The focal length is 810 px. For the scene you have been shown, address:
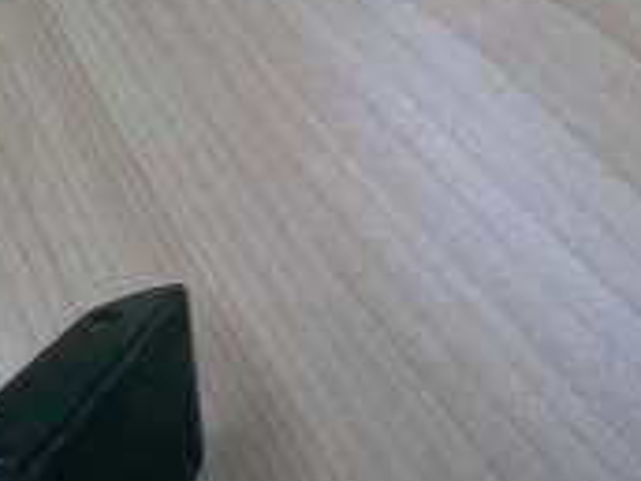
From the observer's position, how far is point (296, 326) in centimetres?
11.2

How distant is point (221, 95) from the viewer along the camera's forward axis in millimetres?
135

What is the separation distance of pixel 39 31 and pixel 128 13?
1.5cm

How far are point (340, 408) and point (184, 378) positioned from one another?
0.03 metres

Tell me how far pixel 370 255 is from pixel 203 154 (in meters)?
0.03

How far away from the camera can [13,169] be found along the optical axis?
132 mm

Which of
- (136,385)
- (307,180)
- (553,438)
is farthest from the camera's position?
(307,180)

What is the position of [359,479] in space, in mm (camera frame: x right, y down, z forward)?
(5, 30, 100)

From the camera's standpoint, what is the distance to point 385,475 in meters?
0.10

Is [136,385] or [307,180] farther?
[307,180]

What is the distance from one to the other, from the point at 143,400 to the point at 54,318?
4.5cm

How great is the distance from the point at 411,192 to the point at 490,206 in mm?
12

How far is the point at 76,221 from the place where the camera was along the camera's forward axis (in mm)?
125

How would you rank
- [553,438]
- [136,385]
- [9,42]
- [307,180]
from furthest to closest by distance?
1. [9,42]
2. [307,180]
3. [553,438]
4. [136,385]

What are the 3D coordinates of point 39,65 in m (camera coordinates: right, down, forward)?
(-0.046, -0.029, 0.143)

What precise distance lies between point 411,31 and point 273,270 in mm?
50

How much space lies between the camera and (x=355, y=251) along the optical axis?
117mm

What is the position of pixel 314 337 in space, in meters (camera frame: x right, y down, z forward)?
(0.000, 0.013, 0.111)

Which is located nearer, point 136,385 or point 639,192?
point 136,385

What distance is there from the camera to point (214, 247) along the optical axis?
0.12 m

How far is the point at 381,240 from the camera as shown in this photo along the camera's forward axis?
11.7 cm

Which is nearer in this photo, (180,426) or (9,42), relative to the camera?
(180,426)

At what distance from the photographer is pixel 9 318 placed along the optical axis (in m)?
0.12
